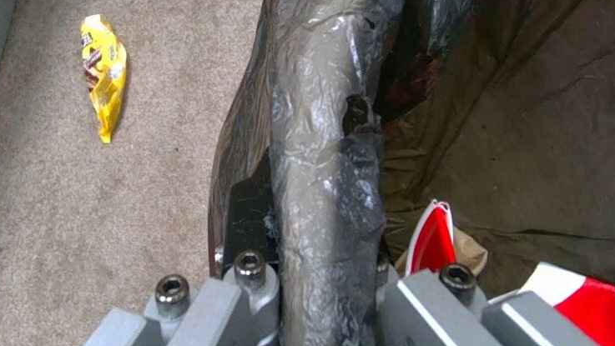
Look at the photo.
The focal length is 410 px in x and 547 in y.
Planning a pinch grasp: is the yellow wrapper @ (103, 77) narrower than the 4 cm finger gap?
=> no
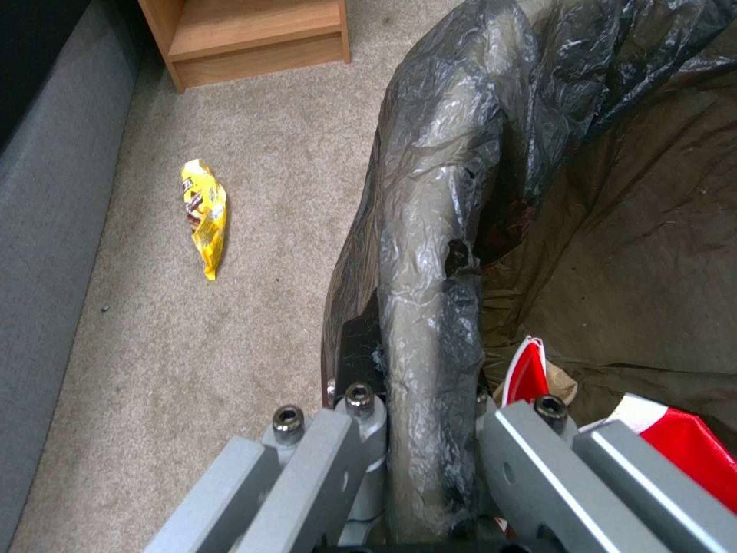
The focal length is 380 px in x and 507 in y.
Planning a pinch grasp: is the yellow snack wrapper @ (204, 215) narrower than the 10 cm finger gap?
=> yes
